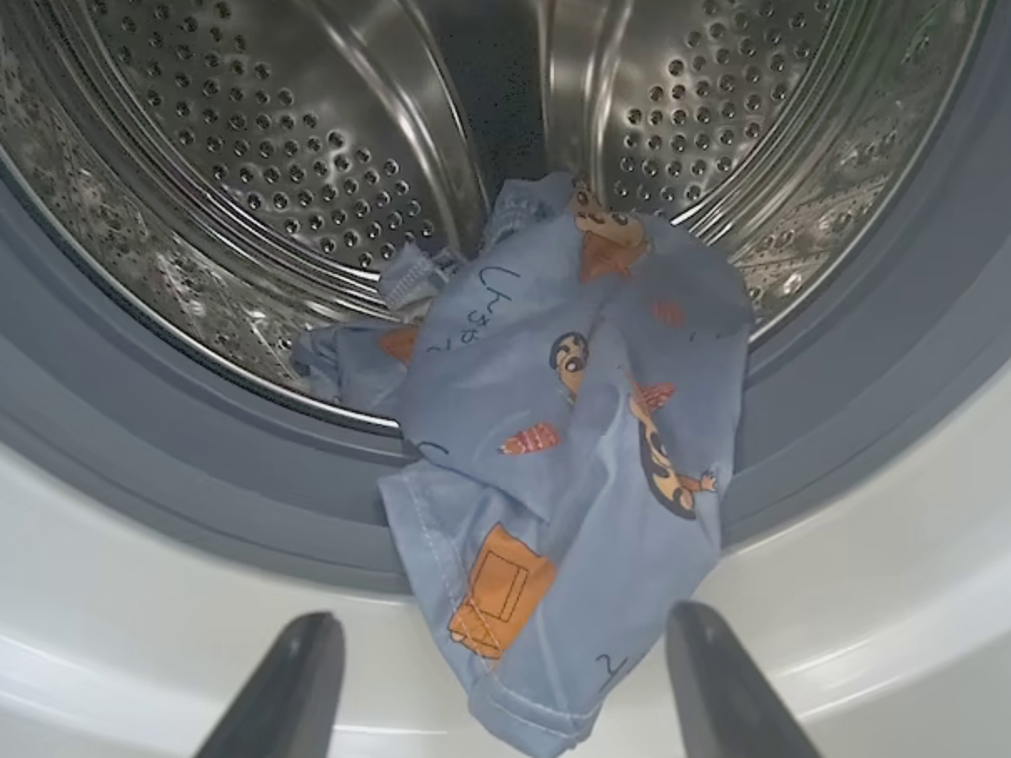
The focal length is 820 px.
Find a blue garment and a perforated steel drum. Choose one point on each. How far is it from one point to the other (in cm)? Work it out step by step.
Blue garment: pixel (561, 383), depth ≈ 25.3 cm
Perforated steel drum: pixel (271, 79), depth ≈ 49.4 cm
Difference across the image ≈ 26.8 cm
Depth difference = 49.4 − 25.3 = 24.1 cm
Total distance = √(difference across the image² + depth difference²) = √(26.8² + 24.1²) = 36.0 cm
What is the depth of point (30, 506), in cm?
24.6
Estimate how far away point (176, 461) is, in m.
0.24
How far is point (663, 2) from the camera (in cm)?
47.6
